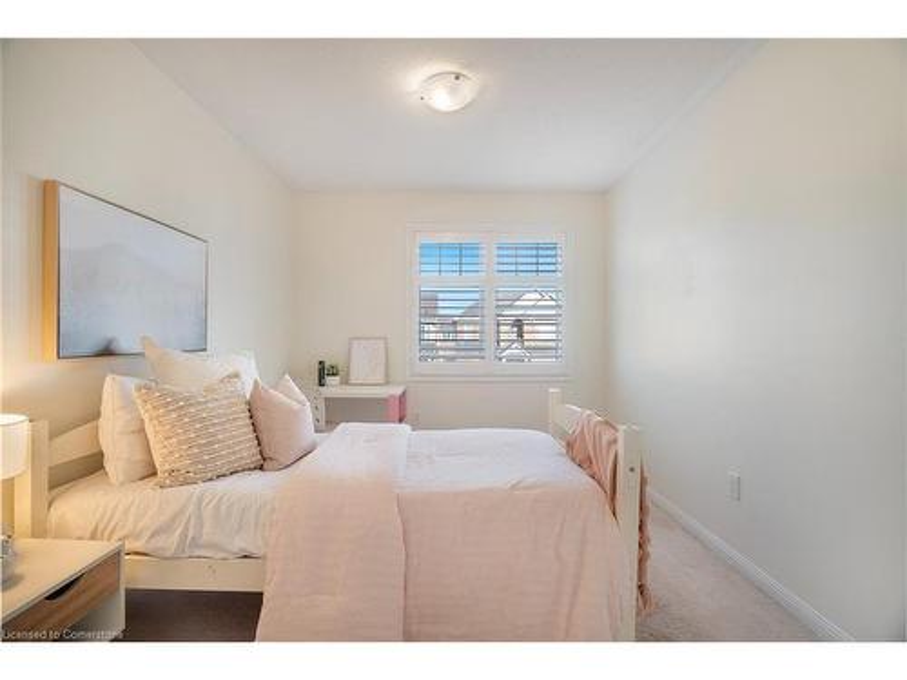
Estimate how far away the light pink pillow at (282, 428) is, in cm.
196.3
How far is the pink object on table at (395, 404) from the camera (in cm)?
369.5
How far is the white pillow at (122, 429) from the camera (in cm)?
173.9
